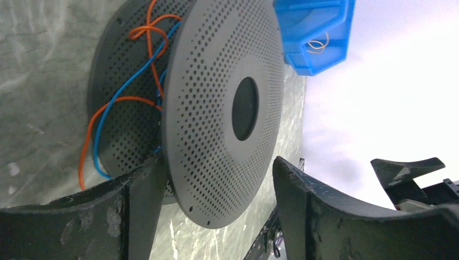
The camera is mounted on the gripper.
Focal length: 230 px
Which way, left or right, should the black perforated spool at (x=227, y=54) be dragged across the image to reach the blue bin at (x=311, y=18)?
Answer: right
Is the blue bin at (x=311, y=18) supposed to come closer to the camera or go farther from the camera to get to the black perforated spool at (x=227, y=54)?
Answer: closer
